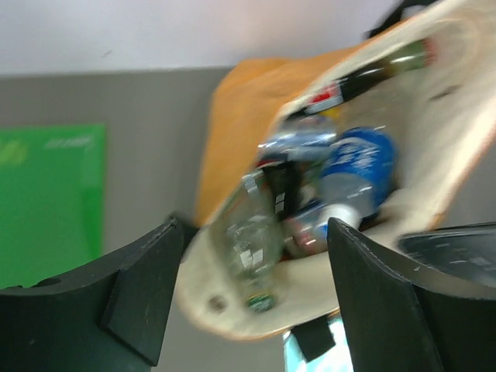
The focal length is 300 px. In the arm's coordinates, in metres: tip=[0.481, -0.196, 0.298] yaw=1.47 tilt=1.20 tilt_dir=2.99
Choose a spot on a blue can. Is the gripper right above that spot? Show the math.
Blue can: pixel (358, 159)
Where the gripper would land: (237, 254)
Offset right in the picture ~ 0.113 m
Offset up in the picture ~ 0.089 m
Picture right, in the arm's axes = (cos(yaw), sin(yaw)) = (cos(1.47), sin(1.47)) = (0.101, 0.995)
Picture up, in the arm's axes = (-sin(yaw), cos(yaw)) = (-0.995, 0.101)
Move = offset right * picture right + offset up * picture up = 0.113 * (0.101, 0.995) + 0.089 * (-0.995, 0.101) = (-0.077, 0.121) m
Goal = tip + move = (0.481, -0.196) + (-0.077, 0.121) = (0.404, -0.075) m
Distance to move = sqrt((-0.077)**2 + 0.121**2) = 0.143 m
Lined up (within 0.02 m)? 0.143 >= 0.02, so no
